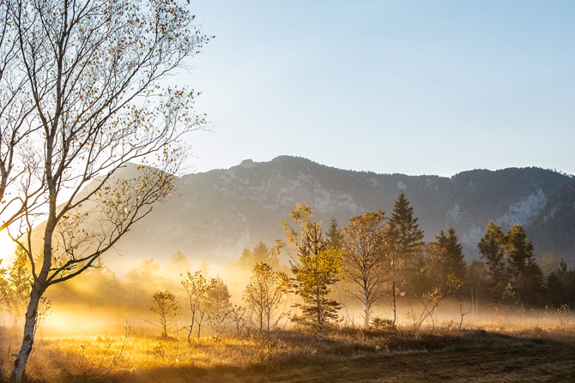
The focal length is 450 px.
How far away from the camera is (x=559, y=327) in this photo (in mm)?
39909

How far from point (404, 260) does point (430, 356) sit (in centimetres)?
4138

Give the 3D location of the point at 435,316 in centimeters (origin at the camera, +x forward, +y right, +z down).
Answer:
(5722, 1800, 1546)

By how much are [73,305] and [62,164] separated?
199 feet

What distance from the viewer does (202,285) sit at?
27180mm

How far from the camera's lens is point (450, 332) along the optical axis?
31501 mm

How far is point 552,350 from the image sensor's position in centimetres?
2835

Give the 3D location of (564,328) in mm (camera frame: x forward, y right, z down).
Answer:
(39214, 22690, 11367)

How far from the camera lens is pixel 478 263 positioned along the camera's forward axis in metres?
72.8

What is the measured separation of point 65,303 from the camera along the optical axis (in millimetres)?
65730

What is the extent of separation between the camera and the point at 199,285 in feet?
91.8

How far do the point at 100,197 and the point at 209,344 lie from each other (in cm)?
1216

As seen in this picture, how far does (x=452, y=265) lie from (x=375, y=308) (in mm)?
13031

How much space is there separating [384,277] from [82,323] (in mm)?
37113

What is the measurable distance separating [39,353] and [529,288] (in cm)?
5879

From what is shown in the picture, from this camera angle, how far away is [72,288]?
68.6m

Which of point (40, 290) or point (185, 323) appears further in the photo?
point (185, 323)

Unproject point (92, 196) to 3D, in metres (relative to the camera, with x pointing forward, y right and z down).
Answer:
(14.38, -6.44, 0.19)

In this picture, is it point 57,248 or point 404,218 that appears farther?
point 404,218

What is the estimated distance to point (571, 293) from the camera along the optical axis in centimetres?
6198

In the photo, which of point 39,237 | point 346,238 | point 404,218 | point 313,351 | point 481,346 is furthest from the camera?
point 404,218

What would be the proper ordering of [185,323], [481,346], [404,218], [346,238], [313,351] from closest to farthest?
[313,351], [481,346], [346,238], [185,323], [404,218]

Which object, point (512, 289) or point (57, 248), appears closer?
point (57, 248)
